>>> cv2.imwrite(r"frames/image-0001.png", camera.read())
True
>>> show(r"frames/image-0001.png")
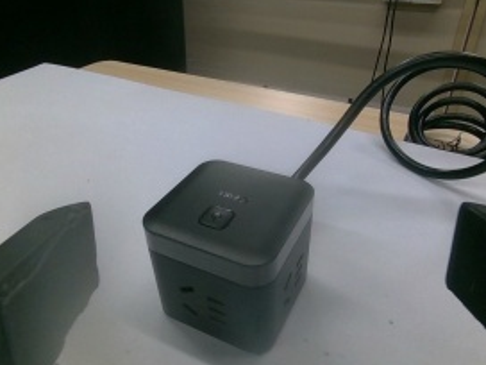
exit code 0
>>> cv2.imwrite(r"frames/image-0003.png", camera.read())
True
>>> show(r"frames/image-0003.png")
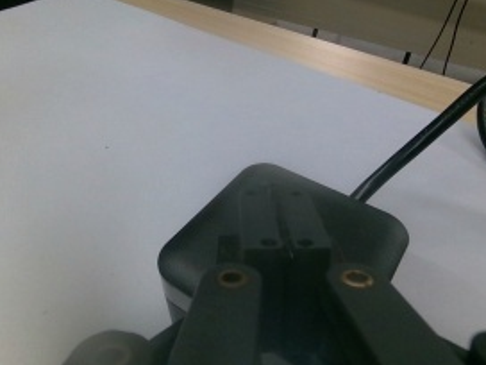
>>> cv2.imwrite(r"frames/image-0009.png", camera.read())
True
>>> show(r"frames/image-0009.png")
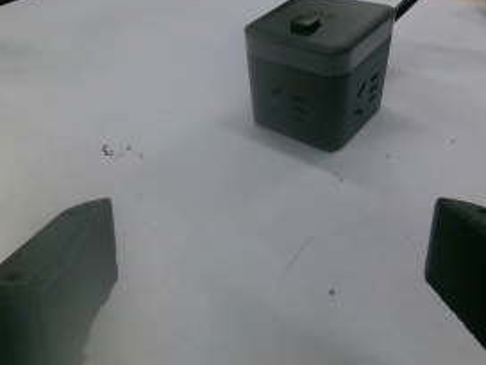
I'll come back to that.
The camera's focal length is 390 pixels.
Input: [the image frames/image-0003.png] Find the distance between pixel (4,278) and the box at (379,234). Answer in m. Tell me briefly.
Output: They're about 0.159 m apart.
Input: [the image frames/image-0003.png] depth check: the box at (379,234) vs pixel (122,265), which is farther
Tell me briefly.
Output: Pixel (122,265) is more distant.
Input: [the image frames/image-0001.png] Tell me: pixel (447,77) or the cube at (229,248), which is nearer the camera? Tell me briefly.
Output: The cube at (229,248) is nearer the lens.
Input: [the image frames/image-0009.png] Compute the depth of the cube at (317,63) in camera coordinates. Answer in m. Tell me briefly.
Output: I'd estimate 0.178 m.
